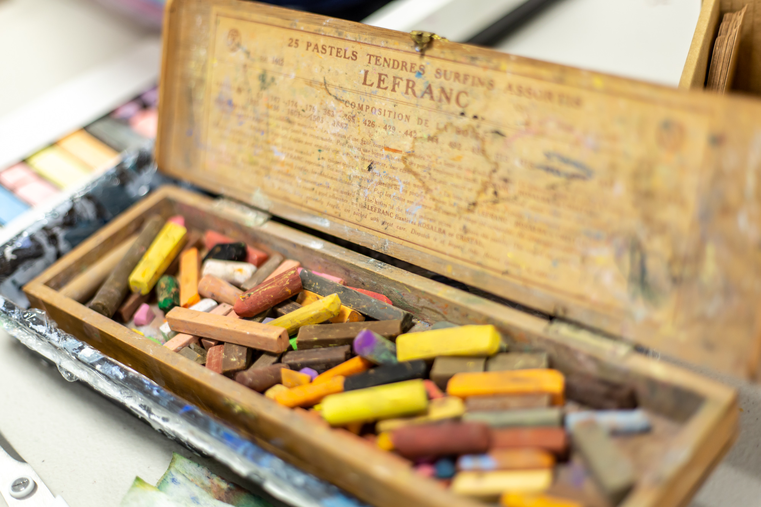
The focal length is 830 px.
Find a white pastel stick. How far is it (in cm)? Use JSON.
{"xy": [228, 270], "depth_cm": 40.1}
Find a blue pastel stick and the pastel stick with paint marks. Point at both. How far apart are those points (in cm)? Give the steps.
Blue pastel stick: at (612, 420), depth: about 30.1 cm
Pastel stick with paint marks: at (229, 329), depth: about 35.9 cm
Offset in the image plane: about 15.2 cm
Depth offset = 35.9 - 30.1 = 5.8 cm
Total distance = sqrt(offset in the image plane^2 + depth offset^2) = sqrt(15.2^2 + 5.8^2) = 16.3 cm
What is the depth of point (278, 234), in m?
0.40
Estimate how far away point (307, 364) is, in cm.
34.8
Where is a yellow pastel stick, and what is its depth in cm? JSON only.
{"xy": [509, 383], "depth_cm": 31.5}
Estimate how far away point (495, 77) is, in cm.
32.6
